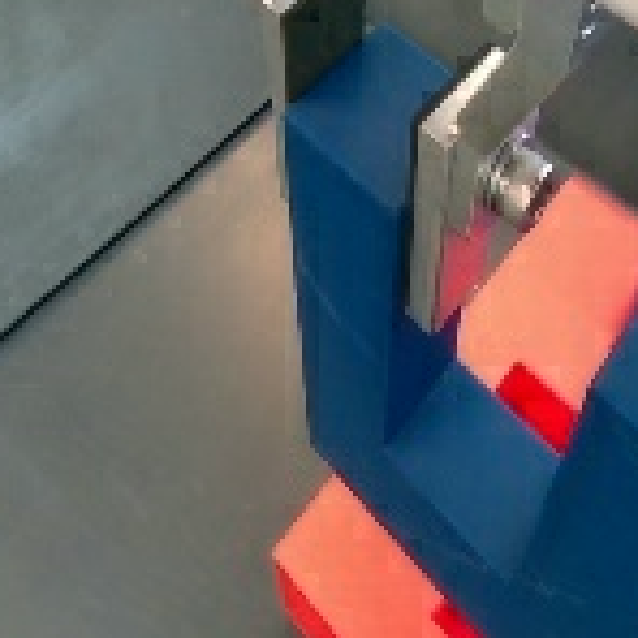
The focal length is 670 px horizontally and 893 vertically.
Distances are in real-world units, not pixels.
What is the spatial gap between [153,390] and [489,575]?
0.265 meters

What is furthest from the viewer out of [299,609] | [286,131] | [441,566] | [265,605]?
[265,605]

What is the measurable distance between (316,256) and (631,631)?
8.8 centimetres

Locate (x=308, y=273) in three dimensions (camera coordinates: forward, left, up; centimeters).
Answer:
(15.8, 0.2, 0.8)

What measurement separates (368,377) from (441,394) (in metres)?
0.030

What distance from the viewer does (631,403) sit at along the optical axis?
0.330ft

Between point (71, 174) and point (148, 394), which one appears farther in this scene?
point (71, 174)

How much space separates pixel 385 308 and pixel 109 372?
0.293 meters

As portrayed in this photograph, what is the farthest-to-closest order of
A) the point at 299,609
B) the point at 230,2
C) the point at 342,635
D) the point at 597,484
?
the point at 230,2 > the point at 299,609 > the point at 342,635 > the point at 597,484

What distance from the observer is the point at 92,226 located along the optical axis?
1.440ft

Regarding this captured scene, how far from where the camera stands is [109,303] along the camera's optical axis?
0.423m

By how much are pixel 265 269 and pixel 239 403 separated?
7.5 centimetres

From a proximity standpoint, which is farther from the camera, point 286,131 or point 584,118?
point 584,118

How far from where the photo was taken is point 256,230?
444mm

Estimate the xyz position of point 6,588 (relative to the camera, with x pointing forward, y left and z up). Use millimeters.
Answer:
(339, 158, -103)

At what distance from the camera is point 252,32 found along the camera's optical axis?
49.6cm

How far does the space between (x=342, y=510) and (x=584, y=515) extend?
0.574ft

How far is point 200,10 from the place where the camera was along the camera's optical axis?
479 mm

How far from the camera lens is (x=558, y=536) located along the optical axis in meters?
0.132

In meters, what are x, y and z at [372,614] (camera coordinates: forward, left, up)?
(0.265, -0.022, -0.089)

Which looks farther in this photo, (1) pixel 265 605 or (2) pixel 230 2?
(2) pixel 230 2

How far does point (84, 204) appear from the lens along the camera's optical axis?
1.434 feet

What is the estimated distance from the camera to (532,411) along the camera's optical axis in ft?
1.077
